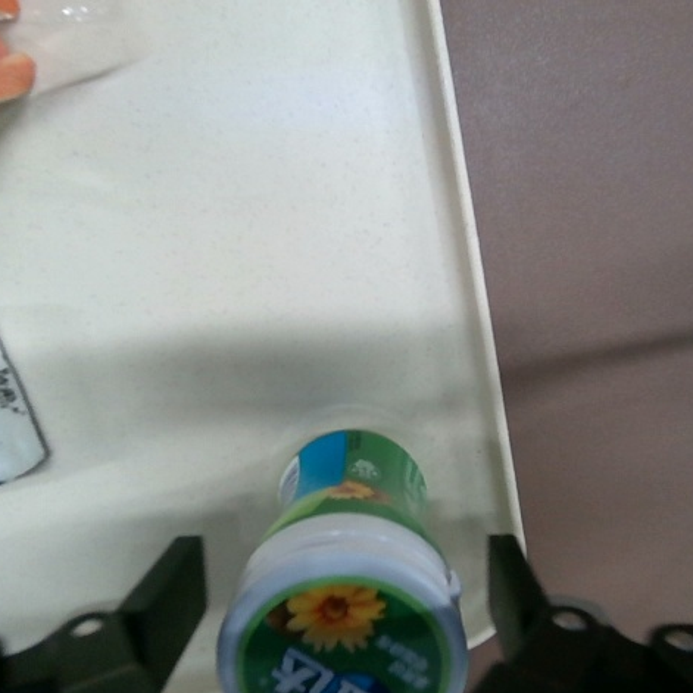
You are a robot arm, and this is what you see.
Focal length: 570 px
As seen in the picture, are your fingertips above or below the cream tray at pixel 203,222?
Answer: Below
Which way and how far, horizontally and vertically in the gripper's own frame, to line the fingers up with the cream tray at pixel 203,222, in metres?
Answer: Left by 0.049 m, up by 0.091 m
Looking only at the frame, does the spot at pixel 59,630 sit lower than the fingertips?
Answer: Yes
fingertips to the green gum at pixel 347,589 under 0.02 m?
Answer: No
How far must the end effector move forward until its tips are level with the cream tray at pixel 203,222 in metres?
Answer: ~0.038 m
